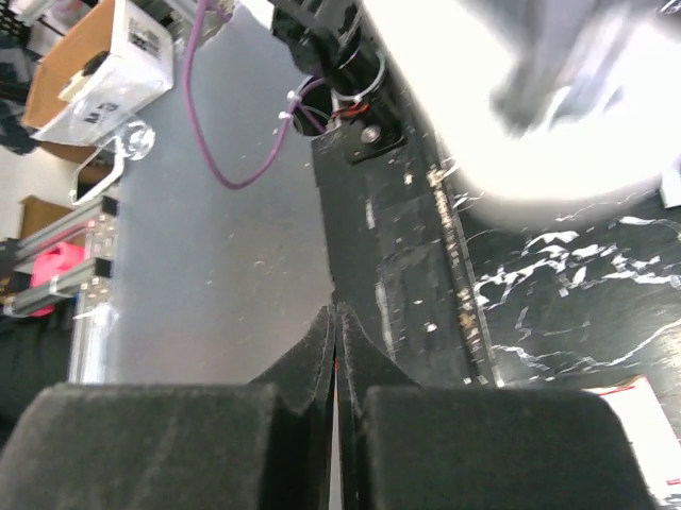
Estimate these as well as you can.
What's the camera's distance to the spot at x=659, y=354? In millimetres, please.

Measured from the camera, the spot at x=659, y=354 is 276 millimetres away.

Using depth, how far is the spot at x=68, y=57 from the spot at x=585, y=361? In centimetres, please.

The estimated distance from the spot at x=585, y=361 to the spot at x=68, y=57 is 88.4 centimetres.

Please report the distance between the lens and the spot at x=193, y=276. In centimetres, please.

The spot at x=193, y=276 lies at roughly 53.9 centimetres from the camera.

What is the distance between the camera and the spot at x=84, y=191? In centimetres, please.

From the lens, the spot at x=84, y=191 is about 73.7 centimetres away.

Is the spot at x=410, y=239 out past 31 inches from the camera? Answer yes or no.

no

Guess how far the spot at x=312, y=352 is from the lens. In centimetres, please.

The spot at x=312, y=352 lies at roughly 9.7 centimetres from the camera.

